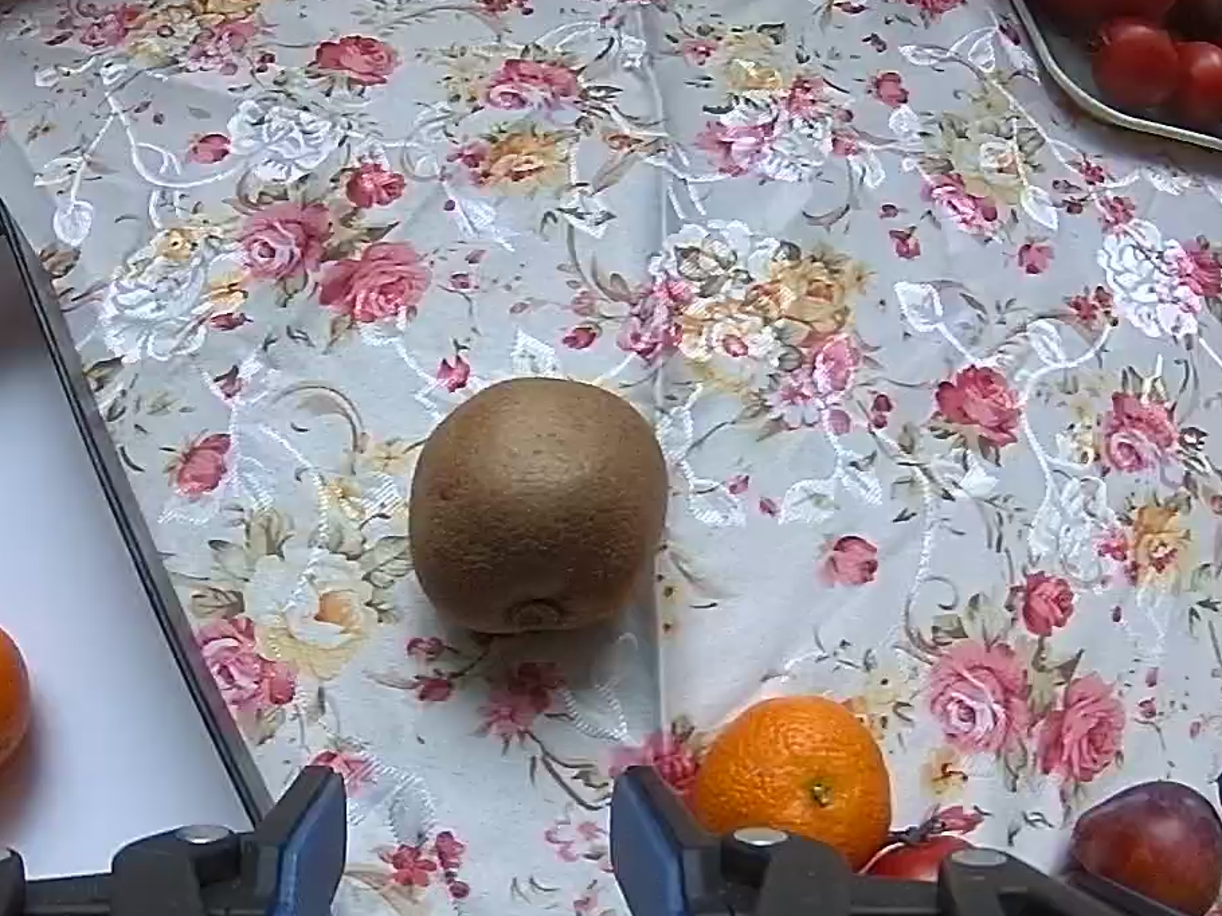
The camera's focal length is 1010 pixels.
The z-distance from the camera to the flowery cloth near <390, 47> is 28.5 cm.
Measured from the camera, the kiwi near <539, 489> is 18.6 cm away.
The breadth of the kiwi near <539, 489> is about 5.0 cm.
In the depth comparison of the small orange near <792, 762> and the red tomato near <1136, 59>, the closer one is the small orange.
